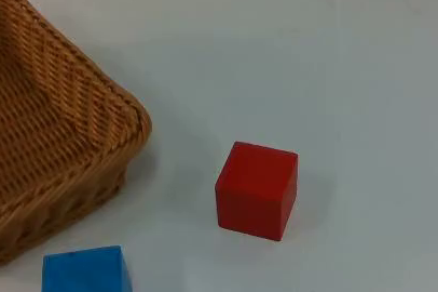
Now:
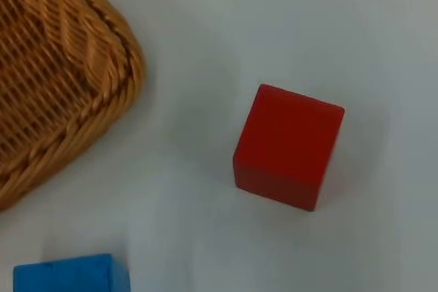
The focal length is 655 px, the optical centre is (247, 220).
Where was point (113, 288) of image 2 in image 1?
[121, 270]
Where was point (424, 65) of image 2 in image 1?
[360, 148]
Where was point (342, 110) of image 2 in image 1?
[296, 155]
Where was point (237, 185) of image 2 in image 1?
[220, 224]
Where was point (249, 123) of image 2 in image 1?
[227, 164]
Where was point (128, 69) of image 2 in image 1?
[139, 126]
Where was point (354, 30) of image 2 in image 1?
[306, 129]
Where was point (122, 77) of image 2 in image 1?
[134, 131]
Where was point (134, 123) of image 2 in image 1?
[139, 188]
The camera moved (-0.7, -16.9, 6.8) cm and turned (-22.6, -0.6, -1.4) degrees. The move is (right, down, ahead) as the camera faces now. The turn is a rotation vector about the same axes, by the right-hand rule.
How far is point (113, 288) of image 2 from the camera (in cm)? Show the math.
Same point in image 1: (121, 270)
Lens distortion: small
Without the rotation = (121, 270) rotated by (22.6, 0.6, 1.4) degrees = (124, 1)
Disparity in y = 1 − 288 = -287 px
Pixels from centre = 1 − 220 = -219 px
Depth = (focal length × move down − pixels from centre × move ahead) ÷ disparity = (655 × (-16.9) − (-219) × 6.8) ÷ (-287) = (-11069.5 − (-1489.2)) ÷ (-287) = -9580.3 ÷ (-287) = 33.4 cm
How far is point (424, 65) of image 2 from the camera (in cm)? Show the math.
Same point in image 1: (360, 148)
Lens distortion: small
Without the rotation = (360, 148) rotated by (22.6, 0.6, 1.4) degrees = (388, -138)
Disparity in y = -138 − 65 = -203 px
Pixels from centre = -138 − 220 = -358 px
Depth = (focal length × move down − pixels from centre × move ahead) ÷ disparity = (655 × (-16.9) − (-358) × 6.8) ÷ (-203) = (-11069.5 − (-2434.4)) ÷ (-203) = -8635.1 ÷ (-203) = 42.5 cm
